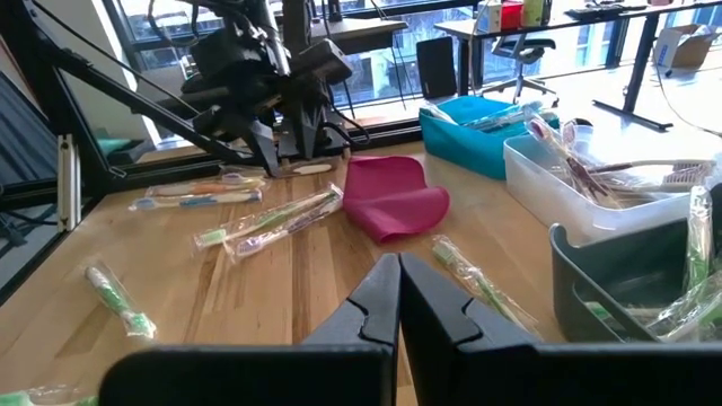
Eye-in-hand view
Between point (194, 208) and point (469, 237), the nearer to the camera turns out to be point (469, 237).
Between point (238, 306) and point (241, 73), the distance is 9.0 inches.
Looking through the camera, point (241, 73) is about 14.3 inches away.
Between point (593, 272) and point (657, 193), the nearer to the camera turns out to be point (593, 272).
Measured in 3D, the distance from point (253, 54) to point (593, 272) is 14.4 inches.
